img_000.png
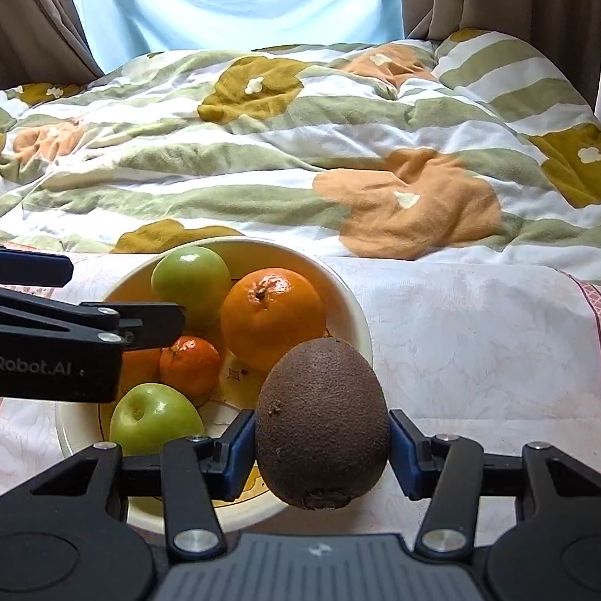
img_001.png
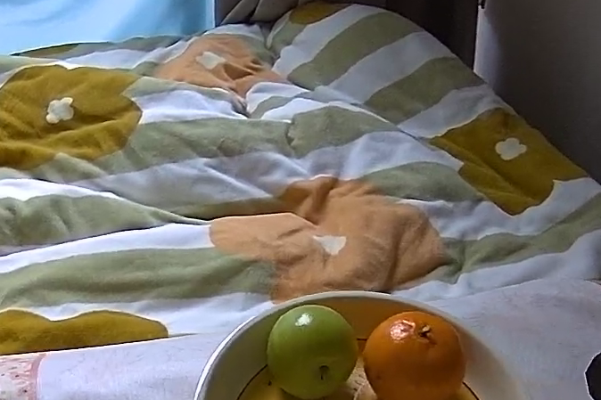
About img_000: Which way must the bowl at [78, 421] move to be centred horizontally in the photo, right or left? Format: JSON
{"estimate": "right"}
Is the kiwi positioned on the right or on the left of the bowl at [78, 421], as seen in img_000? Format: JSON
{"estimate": "right"}
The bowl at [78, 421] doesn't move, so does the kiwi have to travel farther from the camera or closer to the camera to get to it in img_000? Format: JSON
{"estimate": "farther"}
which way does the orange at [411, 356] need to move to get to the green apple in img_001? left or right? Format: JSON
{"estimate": "left"}
